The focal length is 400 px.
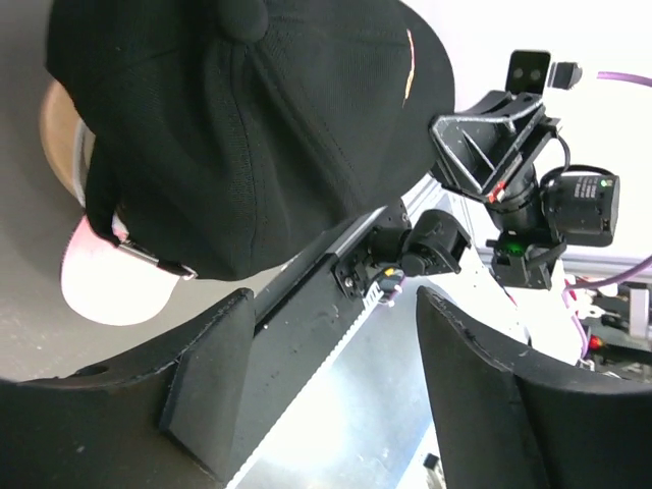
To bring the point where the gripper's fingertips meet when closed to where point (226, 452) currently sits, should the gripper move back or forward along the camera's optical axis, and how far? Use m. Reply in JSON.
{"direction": "back", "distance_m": 0.035}

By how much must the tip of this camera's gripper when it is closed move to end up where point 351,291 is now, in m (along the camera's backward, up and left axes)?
(-0.452, -0.051, -0.030)

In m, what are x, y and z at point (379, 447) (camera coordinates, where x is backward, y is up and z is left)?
(-0.691, -0.354, -0.084)

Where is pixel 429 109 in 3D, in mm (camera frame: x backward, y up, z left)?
(-287, 98, -71)

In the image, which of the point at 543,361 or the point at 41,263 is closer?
the point at 543,361

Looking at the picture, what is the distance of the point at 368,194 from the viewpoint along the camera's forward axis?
228 mm

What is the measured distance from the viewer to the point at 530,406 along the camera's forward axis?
61 millimetres

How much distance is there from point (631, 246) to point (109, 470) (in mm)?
847

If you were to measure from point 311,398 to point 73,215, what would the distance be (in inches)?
14.98

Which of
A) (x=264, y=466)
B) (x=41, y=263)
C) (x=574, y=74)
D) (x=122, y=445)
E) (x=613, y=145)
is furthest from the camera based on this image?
(x=613, y=145)

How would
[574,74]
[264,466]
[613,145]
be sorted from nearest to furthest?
[574,74] < [264,466] < [613,145]

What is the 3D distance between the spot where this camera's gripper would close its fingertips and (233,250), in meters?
0.08

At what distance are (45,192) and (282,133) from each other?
255 mm

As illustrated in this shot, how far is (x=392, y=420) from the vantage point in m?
0.71

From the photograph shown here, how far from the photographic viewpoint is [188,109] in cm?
17.1

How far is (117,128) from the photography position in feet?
0.57

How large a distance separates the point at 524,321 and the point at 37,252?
55.6cm

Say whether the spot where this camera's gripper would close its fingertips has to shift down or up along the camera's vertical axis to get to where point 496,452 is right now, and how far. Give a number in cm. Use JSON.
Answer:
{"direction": "down", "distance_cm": 2.0}

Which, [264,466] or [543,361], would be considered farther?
[264,466]

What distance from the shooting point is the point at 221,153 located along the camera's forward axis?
0.585ft

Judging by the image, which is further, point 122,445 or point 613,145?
point 613,145

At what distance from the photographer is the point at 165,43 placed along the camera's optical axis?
162mm

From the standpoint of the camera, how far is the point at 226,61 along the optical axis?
0.16 meters

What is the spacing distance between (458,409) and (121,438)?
7.4 cm

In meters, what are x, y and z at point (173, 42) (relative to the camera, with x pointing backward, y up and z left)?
(-0.162, 0.083, 0.065)

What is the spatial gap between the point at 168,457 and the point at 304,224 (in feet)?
0.51

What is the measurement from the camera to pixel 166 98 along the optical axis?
0.17 m
